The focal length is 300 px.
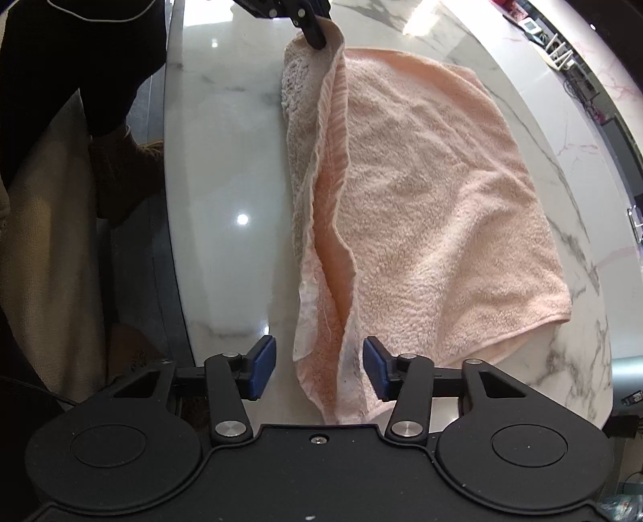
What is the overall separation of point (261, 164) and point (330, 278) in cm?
9.7

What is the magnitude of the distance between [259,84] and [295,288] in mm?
173

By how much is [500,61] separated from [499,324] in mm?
1665

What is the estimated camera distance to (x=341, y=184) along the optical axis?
16.7cm

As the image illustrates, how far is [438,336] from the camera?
202 millimetres

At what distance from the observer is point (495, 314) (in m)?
0.224

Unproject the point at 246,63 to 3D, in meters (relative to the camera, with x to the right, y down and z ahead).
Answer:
(-0.066, -0.185, 0.216)

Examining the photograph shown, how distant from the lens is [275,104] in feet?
0.696

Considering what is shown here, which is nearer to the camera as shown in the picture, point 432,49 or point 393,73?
point 393,73

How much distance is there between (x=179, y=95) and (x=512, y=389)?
0.272m

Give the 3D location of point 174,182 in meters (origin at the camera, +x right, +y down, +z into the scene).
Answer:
(-0.097, -0.059, 0.177)

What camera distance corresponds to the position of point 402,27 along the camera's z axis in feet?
1.012

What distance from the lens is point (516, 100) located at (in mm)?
352

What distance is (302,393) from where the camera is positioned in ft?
0.553

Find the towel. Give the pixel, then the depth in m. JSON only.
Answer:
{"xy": [442, 200], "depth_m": 0.235}

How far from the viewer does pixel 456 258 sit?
22.3cm

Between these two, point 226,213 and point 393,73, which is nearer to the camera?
point 226,213

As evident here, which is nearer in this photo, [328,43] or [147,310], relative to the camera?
[328,43]
